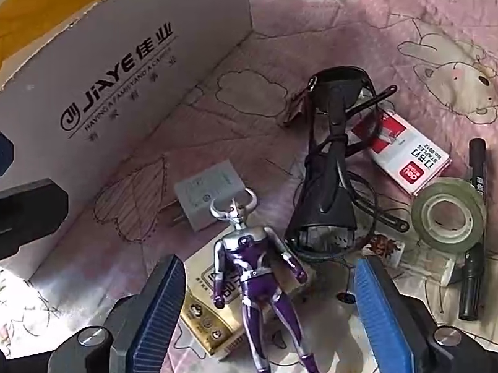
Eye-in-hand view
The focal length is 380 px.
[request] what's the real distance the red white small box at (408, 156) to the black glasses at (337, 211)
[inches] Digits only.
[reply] 3
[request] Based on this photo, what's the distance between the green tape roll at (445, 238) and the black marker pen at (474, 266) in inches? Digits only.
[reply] 1
